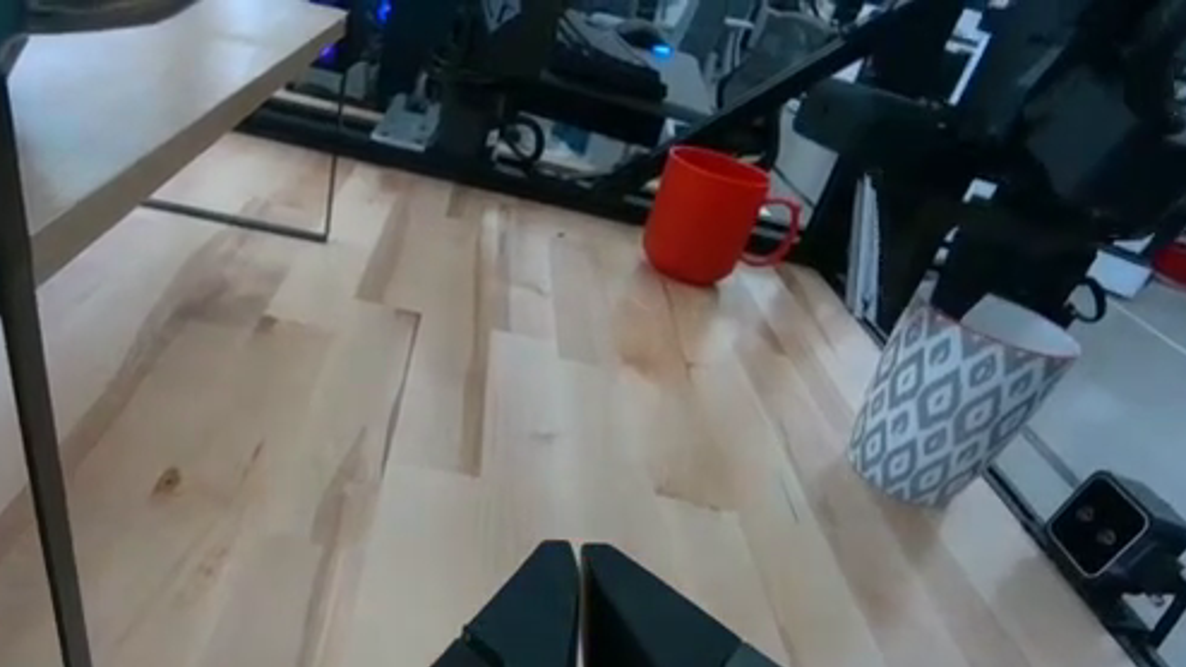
In distance from the camera, the red mug near <711, 193> compared with the white patterned mug near <968, 373> is farther.
In this photo, the way the white patterned mug near <968, 373> must go, left or right, to reach the red mug near <711, 193> is left.
Sliding the red mug near <711, 193> over to the white patterned mug near <968, 373> would move it in the image in this vertical direction: down.
